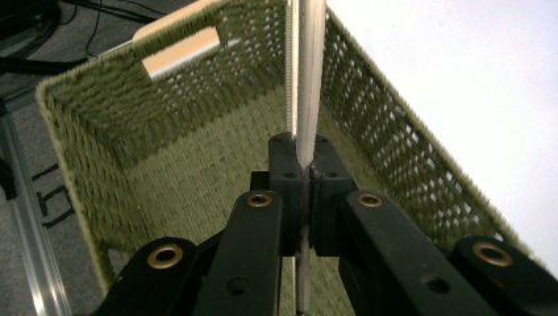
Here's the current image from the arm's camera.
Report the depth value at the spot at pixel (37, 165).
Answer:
41.1 in
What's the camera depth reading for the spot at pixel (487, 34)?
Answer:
15.2 in
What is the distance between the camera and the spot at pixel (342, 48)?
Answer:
10.2 in
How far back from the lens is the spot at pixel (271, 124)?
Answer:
13.6 in
